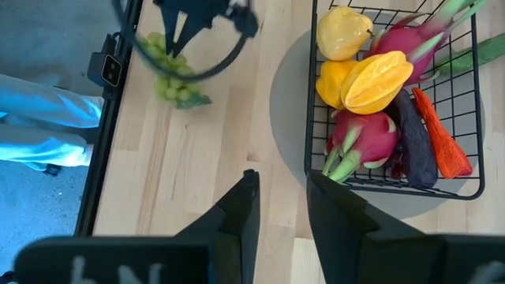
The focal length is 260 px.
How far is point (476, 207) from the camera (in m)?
0.429
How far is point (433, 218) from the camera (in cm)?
42.5
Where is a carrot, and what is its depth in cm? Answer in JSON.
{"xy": [453, 162], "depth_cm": 33.0}
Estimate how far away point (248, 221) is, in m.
0.072
